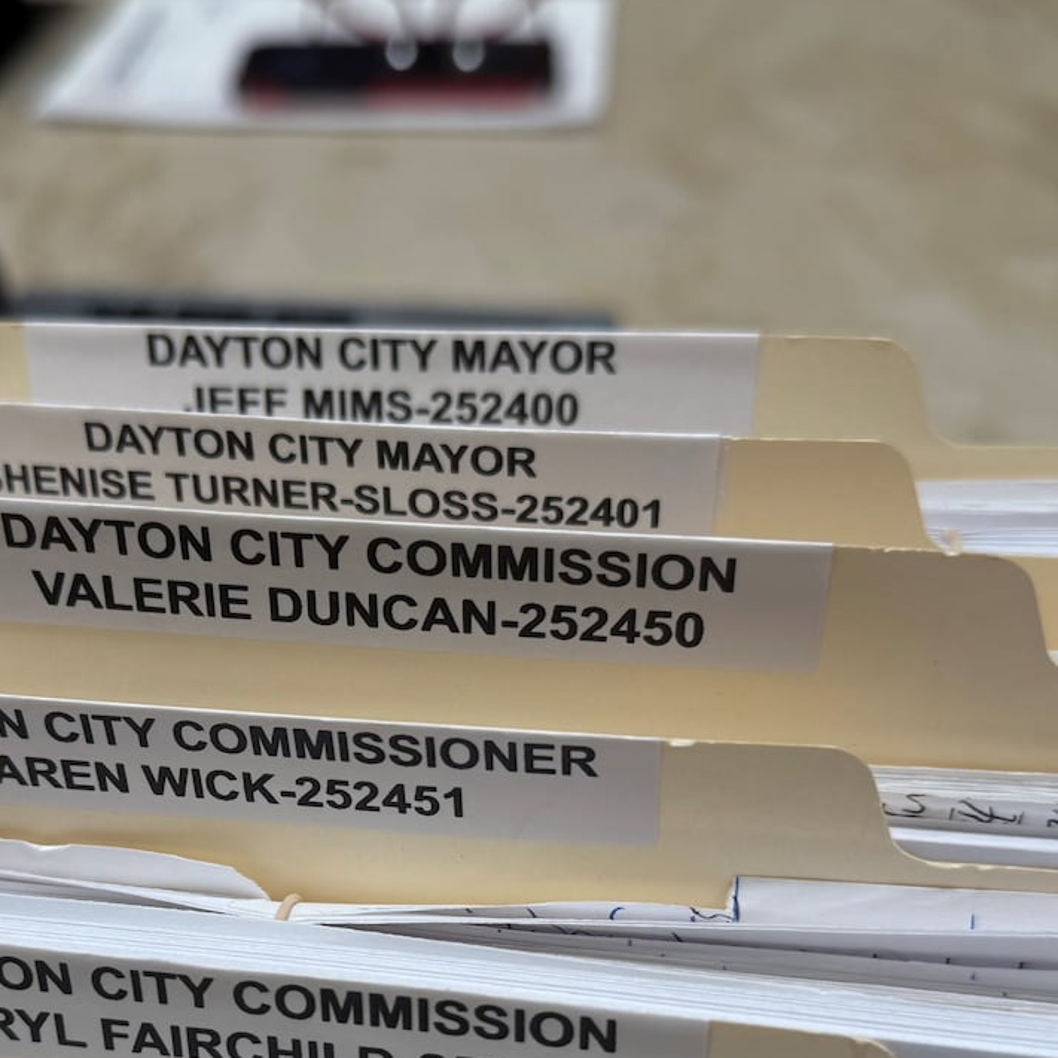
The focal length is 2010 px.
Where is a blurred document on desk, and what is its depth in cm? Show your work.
Pixel: (232, 18)
Opposite edges: (46, 85), (609, 48)
Span in the image = sqrt((609 - 46)^2 + (85 - 48)^2) = 564 px
Actual span ≈ 25.0 cm
Depth = focal length * actual span / span in the image = 2010 * 25.0 / 564 = 89.1 cm
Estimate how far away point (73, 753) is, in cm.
30.8
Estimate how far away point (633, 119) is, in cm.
82.0
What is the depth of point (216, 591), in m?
0.31
